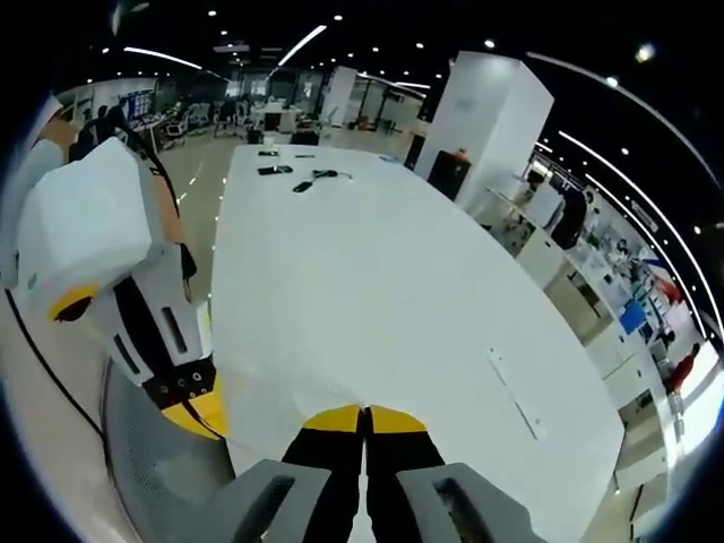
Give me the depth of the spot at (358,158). ~1.429 m.
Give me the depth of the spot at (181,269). ~0.093 m.
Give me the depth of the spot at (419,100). ~4.407 m.
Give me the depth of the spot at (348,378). ~0.402 m.
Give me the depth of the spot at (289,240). ~0.626 m.
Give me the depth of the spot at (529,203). ~2.076 m.
